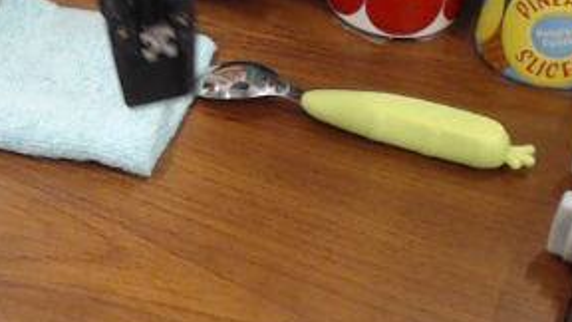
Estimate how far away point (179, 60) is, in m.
0.418
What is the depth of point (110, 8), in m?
0.389
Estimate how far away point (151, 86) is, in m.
0.424
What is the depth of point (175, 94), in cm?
42.8
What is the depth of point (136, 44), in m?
0.398
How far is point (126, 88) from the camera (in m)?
0.415
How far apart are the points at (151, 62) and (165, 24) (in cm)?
3.2
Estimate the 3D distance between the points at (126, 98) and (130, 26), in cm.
3.5
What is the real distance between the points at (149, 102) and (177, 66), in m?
0.017
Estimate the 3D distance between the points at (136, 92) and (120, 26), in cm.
3.6
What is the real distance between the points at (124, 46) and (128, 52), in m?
0.003
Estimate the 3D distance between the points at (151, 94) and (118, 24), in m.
0.041
